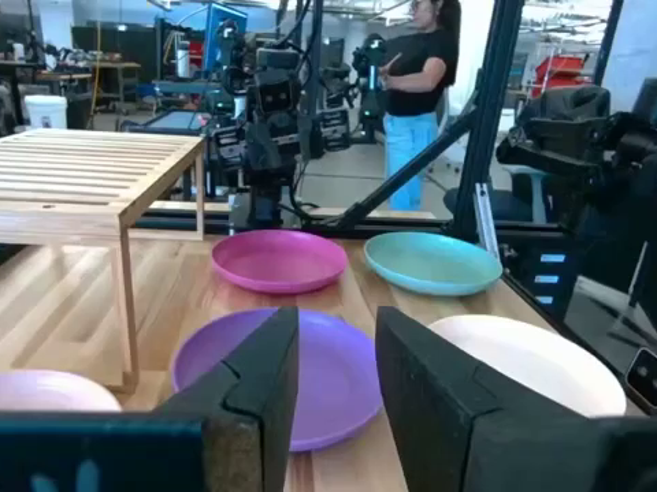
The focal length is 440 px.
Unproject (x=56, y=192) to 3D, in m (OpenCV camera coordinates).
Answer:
(-0.231, -0.046, 0.362)

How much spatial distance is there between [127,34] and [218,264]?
4171mm

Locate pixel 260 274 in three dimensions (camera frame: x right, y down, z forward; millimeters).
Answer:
(-99, 41, 638)

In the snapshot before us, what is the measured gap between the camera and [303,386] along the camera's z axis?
416mm

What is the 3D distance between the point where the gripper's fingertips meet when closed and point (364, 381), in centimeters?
33.1

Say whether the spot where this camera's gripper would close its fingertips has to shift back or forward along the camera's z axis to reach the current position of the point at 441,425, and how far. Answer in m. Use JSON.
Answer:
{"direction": "back", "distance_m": 0.039}

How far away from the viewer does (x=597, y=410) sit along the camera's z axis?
1.345 feet

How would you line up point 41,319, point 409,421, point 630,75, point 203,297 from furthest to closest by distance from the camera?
point 630,75 → point 203,297 → point 41,319 → point 409,421

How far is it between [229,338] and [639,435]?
0.45 metres

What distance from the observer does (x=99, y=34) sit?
3.92 meters

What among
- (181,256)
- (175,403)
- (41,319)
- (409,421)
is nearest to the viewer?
(175,403)

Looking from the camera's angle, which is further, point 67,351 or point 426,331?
point 67,351

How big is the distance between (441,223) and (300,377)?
0.53 meters

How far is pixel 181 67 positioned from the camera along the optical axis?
3.28m

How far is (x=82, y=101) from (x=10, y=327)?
432.0cm

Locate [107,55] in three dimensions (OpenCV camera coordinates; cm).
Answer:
(-203.4, -175.7, 394.9)

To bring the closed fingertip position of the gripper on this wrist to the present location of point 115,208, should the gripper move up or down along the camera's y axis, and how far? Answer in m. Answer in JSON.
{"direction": "up", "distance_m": 0.050}

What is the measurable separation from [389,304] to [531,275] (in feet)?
1.38

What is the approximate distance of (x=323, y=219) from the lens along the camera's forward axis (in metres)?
0.82

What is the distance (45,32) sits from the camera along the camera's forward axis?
3896 millimetres

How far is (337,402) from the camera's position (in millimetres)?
399

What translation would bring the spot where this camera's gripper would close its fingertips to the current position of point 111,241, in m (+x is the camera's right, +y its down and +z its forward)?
(-0.170, -0.024, 0.220)

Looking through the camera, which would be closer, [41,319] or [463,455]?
[463,455]

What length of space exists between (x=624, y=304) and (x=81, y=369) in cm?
301.3

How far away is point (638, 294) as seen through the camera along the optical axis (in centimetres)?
259.1

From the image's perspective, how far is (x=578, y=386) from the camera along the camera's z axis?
449mm
